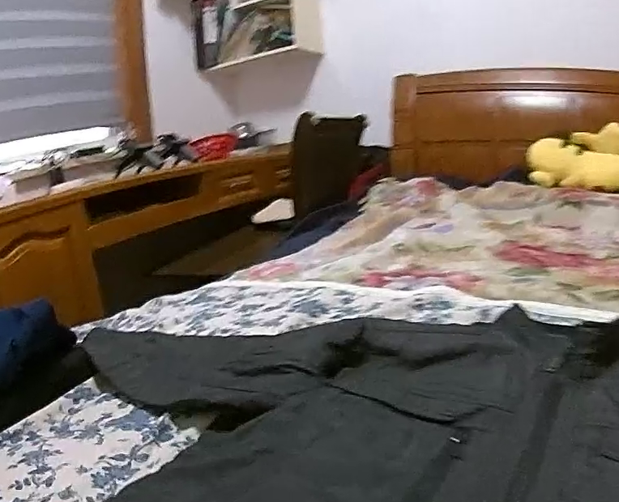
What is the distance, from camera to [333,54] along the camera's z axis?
2.072 meters

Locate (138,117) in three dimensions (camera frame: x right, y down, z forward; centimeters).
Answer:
(-67.5, -55.1, 187.5)

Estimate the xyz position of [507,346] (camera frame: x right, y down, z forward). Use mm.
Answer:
(216, 99, 510)

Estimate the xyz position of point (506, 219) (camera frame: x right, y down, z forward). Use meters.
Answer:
(0.526, -0.100, 1.288)

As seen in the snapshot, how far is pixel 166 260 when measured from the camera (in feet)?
5.304

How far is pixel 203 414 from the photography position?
466 millimetres

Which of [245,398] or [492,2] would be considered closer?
[245,398]

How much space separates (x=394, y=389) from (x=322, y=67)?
1.907 meters

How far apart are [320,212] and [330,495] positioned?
1.172 m

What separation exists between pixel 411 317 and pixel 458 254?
383mm

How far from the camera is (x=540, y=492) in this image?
0.287 m

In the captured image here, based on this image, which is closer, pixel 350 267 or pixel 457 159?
pixel 350 267

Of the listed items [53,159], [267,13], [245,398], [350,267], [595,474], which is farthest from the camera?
[267,13]

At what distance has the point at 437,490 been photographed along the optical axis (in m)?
0.311

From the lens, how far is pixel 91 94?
1.705m

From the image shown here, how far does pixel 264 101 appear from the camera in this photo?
2.272 metres

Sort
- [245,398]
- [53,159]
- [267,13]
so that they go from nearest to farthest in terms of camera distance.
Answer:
[245,398]
[53,159]
[267,13]

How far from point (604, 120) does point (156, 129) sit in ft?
5.559

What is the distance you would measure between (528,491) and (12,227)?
3.826 feet

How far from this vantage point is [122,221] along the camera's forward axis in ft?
4.417

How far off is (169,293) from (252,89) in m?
1.208

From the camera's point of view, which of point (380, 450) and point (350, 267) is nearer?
point (380, 450)

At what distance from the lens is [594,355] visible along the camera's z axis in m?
0.457
